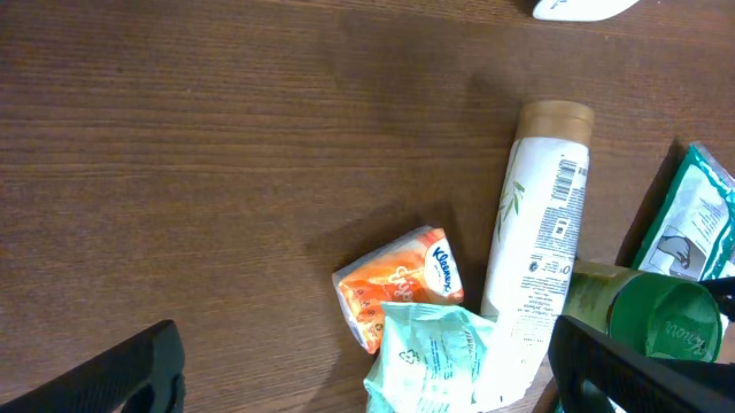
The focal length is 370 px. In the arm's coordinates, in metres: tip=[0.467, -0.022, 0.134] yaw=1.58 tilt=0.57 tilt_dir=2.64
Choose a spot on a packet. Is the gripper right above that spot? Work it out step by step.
Packet: pixel (425, 373)
Spot straight below the gripper: (297, 267)
Gap right in the image ≈ 0.068 m
Gap up in the image ≈ -0.058 m
Image right, in the arm's axes = (cos(yaw), sin(yaw)) = (cos(1.58), sin(1.58)) = (-0.009, 1.000)
Image up, in the arm's axes = (-sin(yaw), cos(yaw)) = (-1.000, -0.009)
Move = gap right * image right + gap up * image up = 0.068 * (-0.009, 1.000) + (-0.058) * (-1.000, -0.009) = (0.057, 0.069) m
Target = tip + move = (0.467, -0.022) + (0.057, 0.069) = (0.524, 0.047) m
Length of the move = sqrt(0.057^2 + 0.069^2) = 0.089 m
Lined up (within 0.02 m)? 0.089 >= 0.02, so no
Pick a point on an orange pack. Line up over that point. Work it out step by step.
Orange pack: pixel (407, 273)
Spot straight below the gripper: (297, 267)
Gap right in the image ≈ 0.063 m
Gap up in the image ≈ -0.003 m
Image right, in the arm's axes = (cos(yaw), sin(yaw)) = (cos(1.58), sin(1.58)) = (-0.009, 1.000)
Image up, in the arm's axes = (-sin(yaw), cos(yaw)) = (-1.000, -0.009)
Move = gap right * image right + gap up * image up = 0.063 * (-0.009, 1.000) + (-0.003) * (-1.000, -0.009) = (0.002, 0.063) m
Target = tip + move = (0.467, -0.022) + (0.002, 0.063) = (0.469, 0.041) m
Length of the move = sqrt(0.002^2 + 0.063^2) = 0.063 m
Already lined up (within 0.02 m)? 0.063 >= 0.02, so no
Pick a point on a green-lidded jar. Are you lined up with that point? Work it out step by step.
Green-lidded jar: pixel (651, 309)
Spot straight below the gripper: (297, 267)
Gap right in the image ≈ 0.197 m
Gap up in the image ≈ -0.021 m
Image right, in the arm's axes = (cos(yaw), sin(yaw)) = (cos(1.58), sin(1.58)) = (-0.009, 1.000)
Image up, in the arm's axes = (-sin(yaw), cos(yaw)) = (-1.000, -0.009)
Move = gap right * image right + gap up * image up = 0.197 * (-0.009, 1.000) + (-0.021) * (-1.000, -0.009) = (0.019, 0.197) m
Target = tip + move = (0.467, -0.022) + (0.019, 0.197) = (0.486, 0.175) m
Length of the move = sqrt(0.019^2 + 0.197^2) = 0.198 m
Lined up (within 0.02 m)? 0.198 >= 0.02, so no
